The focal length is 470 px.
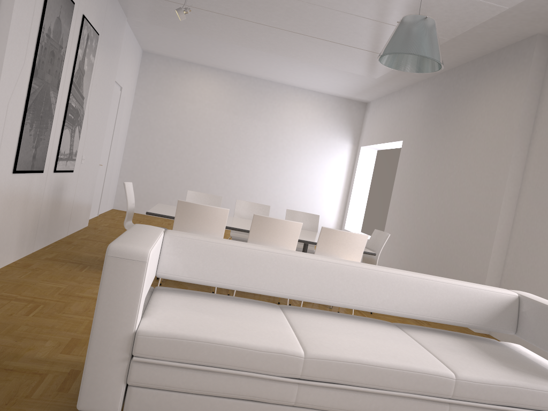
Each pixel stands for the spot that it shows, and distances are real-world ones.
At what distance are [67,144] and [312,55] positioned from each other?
12.8 ft

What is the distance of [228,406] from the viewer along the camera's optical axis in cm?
211

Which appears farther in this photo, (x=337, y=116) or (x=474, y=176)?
(x=337, y=116)

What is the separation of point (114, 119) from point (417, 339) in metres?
7.38

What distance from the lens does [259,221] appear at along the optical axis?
14.4ft

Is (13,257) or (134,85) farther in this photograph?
(134,85)

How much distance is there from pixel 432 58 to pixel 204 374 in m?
2.42

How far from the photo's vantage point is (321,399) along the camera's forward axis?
7.10 feet

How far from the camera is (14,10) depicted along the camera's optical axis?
11.8 feet

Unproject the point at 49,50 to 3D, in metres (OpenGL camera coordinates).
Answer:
(-2.09, 1.35, -4.41)

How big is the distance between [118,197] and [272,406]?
8.99 meters

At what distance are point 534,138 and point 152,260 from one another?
4.86 m

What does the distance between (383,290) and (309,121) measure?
840 centimetres

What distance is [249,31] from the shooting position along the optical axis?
6.89 meters

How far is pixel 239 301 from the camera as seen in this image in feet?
9.10

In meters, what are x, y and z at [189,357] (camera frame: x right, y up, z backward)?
(-0.37, -0.70, -2.06)

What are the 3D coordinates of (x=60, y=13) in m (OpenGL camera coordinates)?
(-2.03, 1.73, -4.52)

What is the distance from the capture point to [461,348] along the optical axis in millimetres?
2694

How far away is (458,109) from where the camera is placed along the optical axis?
686cm

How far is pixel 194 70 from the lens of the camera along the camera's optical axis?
10.5 meters

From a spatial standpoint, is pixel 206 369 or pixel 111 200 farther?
pixel 111 200

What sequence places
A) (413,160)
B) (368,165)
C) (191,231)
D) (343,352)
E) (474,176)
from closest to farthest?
1. (343,352)
2. (191,231)
3. (474,176)
4. (413,160)
5. (368,165)

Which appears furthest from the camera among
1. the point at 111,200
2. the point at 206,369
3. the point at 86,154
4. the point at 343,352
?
the point at 111,200
